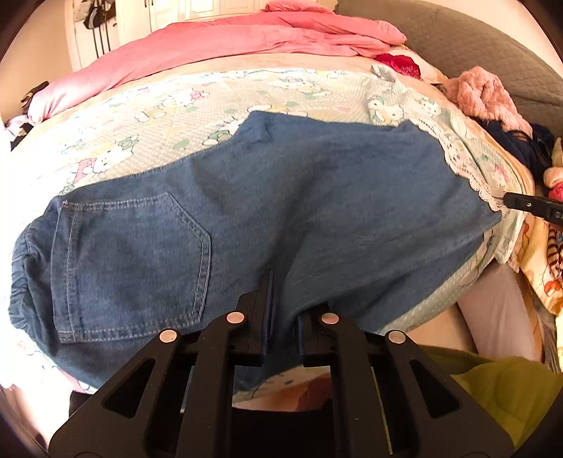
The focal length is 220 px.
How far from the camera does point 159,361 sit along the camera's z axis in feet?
0.166

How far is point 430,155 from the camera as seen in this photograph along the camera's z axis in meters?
0.214

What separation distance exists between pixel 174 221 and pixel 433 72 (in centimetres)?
125.1

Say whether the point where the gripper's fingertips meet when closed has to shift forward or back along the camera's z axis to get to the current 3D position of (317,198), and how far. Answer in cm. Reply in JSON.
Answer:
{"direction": "forward", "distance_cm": 2.6}

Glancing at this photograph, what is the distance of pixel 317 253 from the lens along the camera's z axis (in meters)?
0.130

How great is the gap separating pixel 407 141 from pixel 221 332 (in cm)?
26.8

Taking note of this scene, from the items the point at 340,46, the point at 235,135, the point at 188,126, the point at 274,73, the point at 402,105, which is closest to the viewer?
the point at 235,135

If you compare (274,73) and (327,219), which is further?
(274,73)

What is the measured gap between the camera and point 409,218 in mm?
157

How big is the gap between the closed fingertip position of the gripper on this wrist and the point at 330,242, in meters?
0.040

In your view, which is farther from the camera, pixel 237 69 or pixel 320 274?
pixel 237 69

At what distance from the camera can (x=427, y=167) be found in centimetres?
20.0

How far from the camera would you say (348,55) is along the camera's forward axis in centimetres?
73.8

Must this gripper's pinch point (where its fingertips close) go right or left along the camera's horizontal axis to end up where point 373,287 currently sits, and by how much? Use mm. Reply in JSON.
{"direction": "right", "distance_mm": 55}

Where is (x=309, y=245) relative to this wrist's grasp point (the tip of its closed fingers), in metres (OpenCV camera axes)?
(0.018, -0.022, 0.004)

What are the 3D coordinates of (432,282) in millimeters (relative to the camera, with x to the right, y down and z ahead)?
(117, 45, 133)

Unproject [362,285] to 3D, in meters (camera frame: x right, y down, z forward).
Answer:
(0.046, 0.034, 0.114)

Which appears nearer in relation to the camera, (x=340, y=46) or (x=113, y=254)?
(x=113, y=254)

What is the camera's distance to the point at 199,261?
0.124m

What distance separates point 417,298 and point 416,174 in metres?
0.131

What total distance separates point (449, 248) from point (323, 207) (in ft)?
0.376

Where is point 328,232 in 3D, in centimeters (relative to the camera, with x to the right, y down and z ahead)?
(3.1, 0.5, 14.2)

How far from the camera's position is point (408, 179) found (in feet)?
0.606

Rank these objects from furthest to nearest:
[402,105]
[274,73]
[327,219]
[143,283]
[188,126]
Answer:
[274,73] > [402,105] > [188,126] > [327,219] > [143,283]

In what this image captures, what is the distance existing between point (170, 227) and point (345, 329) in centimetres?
12.3

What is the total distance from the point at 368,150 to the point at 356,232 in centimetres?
10.4

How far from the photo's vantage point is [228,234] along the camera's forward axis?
5.23 inches
